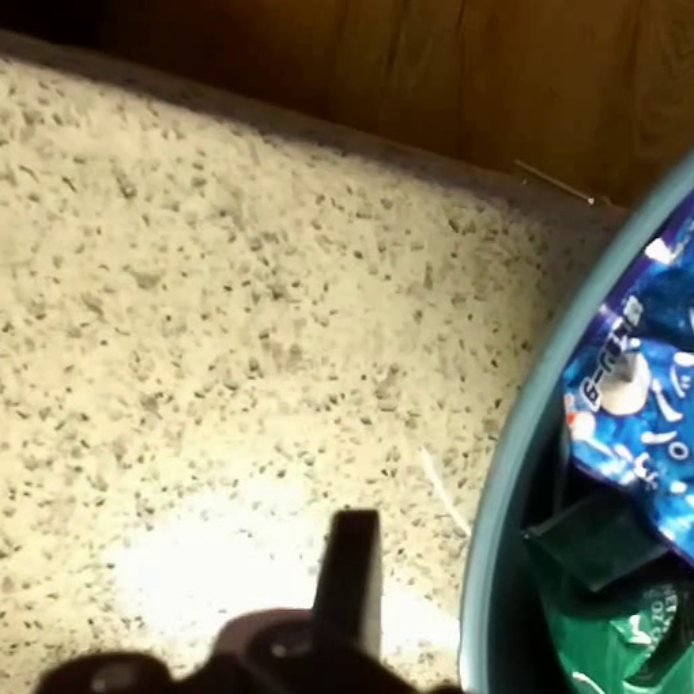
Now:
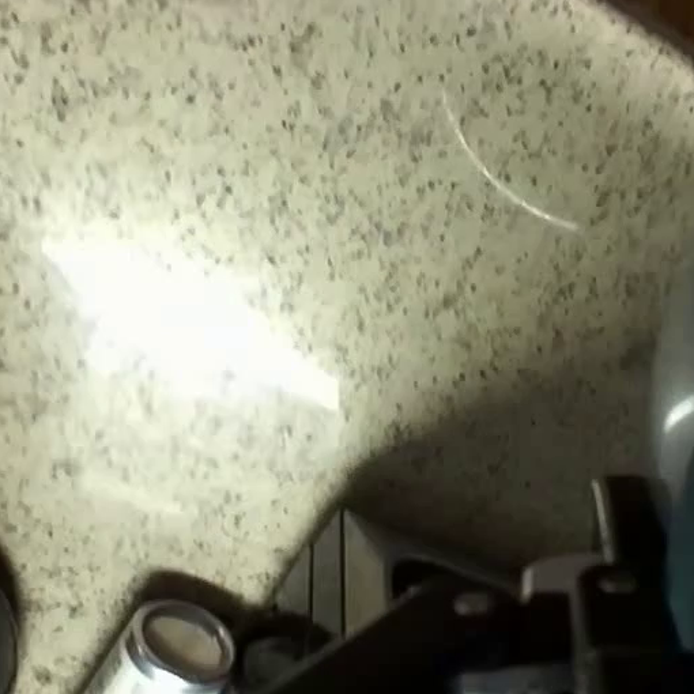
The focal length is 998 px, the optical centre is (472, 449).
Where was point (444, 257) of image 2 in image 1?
hidden
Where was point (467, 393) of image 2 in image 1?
hidden
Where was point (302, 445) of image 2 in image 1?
out of view
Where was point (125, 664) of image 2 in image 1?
out of view
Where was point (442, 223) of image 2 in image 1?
hidden
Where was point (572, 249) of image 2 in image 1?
out of view
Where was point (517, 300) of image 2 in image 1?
hidden
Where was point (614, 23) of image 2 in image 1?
out of view
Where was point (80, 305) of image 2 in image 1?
out of view
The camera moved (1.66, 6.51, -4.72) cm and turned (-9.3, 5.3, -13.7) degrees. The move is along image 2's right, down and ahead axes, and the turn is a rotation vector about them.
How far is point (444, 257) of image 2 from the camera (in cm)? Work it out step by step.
Same point in image 1: hidden, so can't triangulate
Depth ≈ 40.8 cm
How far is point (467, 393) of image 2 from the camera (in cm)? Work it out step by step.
Same point in image 1: hidden, so can't triangulate
Depth ≈ 44.5 cm
